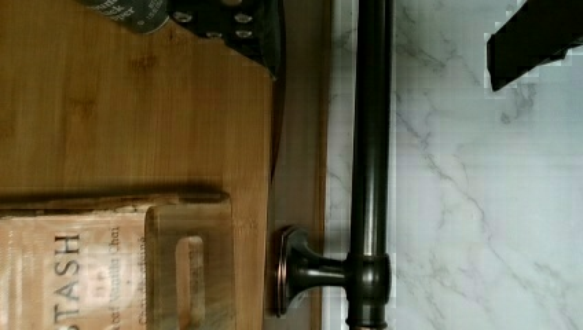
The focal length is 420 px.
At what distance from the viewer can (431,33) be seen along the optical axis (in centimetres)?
32.5

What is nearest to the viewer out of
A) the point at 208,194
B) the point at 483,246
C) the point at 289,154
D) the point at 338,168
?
the point at 208,194

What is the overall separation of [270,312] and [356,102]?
13.3cm

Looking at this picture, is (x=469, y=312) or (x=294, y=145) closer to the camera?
(x=294, y=145)

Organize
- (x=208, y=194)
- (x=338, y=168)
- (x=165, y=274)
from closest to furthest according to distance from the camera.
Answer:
(x=165, y=274)
(x=208, y=194)
(x=338, y=168)

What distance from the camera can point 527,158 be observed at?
0.299m

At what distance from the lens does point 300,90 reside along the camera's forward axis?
0.909 feet

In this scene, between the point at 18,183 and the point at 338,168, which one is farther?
the point at 338,168

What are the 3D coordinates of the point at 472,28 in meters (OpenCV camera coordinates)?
(0.129, -0.098, 0.316)

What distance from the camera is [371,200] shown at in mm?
249

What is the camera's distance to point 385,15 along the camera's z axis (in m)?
0.258

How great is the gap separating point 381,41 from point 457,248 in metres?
0.160

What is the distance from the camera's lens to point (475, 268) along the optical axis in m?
0.305

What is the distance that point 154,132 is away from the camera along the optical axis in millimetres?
248

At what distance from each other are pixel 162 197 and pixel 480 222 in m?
0.226

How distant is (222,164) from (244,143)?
17 mm

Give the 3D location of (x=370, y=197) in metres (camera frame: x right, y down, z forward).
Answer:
(0.043, 0.022, 0.249)

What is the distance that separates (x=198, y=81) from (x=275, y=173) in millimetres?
68

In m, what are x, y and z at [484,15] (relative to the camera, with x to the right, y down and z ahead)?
(0.137, -0.107, 0.313)

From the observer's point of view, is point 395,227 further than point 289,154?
Yes

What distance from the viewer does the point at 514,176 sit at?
0.986 ft

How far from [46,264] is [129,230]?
39mm

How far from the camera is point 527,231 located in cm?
29.6
